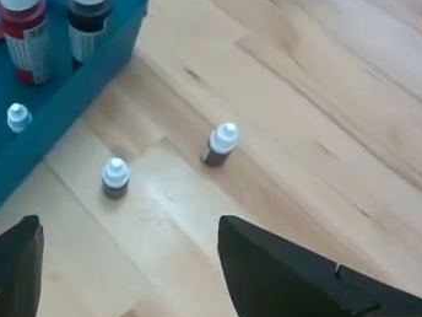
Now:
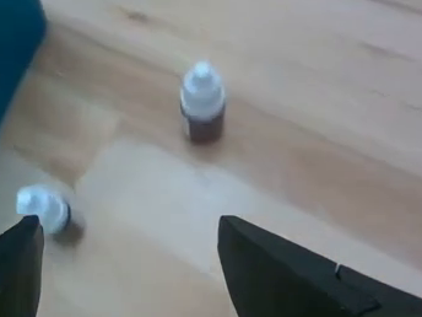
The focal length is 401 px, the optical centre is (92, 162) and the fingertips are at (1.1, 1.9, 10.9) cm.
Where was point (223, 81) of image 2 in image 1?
[238, 136]
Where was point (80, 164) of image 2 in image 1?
[133, 153]
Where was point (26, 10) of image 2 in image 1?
[127, 45]
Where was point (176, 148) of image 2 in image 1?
[193, 163]
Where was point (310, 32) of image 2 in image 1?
[292, 125]
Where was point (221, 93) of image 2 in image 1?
[234, 142]
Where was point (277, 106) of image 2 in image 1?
[260, 159]
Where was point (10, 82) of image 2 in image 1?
[100, 87]
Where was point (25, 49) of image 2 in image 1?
[115, 68]
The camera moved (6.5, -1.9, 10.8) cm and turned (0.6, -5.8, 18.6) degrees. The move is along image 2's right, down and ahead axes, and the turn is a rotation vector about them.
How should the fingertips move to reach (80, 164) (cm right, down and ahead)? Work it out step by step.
In image 1: (133, 153)
Lens distortion: small
Corrected for the turn = (133, 153) rotated by (-0.6, 5.8, -18.6) degrees = (169, 138)
Disparity in x = 169 - 80 = 89 px
Pixels from centre = 169 - 92 = 77 px
Depth = (focal length * move right - pixels from centre * move ahead) / disparity = (401 * 6.5 - 77 * 10.8) / 89 = (2606.5 - 831.6) / 89 = 1774.9 / 89 = 19.9 cm
Right of the camera = (x - centre x) * depth / focal length = (80 - 92) * 19.9 / 401 = -0.6 cm
Down from the camera = (y - centre y) * depth / focal length = (164 - 162) * 19.9 / 401 = 0.1 cm
From the fingertips = (right, down, depth) - fingertips = (-0.6, 0.1, 19.9) - (1.1, 1.9, 10.9) = (-1.7, -1.8, 9.0) cm
Would closing now pinch that exact spot? no
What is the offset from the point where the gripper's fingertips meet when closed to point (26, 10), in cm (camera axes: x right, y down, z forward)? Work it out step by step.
In image 1: (127, 45)
Lens distortion: small
Corrected for the turn = (127, 45) rotated by (-0.6, 5.8, -18.6) degrees = (129, 37)
Disparity in x = 129 - 26 = 103 px
Pixels from centre = 129 - 92 = 37 px
Depth = (focal length * move right - pixels from centre * move ahead) / disparity = (401 * 6.5 - 37 * 10.8) / 103 = (2606.5 - 399.6) / 103 = 2206.9 / 103 = 21.4 cm
Right of the camera = (x - centre x) * depth / focal length = (26 - 92) * 21.4 / 401 = -3.5 cm
Down from the camera = (y - centre y) * depth / focal length = (10 - 162) * 21.4 / 401 = -8.1 cm
From the fingertips = (right, down, depth) - fingertips = (-3.5, -8.1, 21.4) - (1.1, 1.9, 10.9) = (-4.6, -10.0, 10.5) cm
Would closing now pinch that exact spot? no
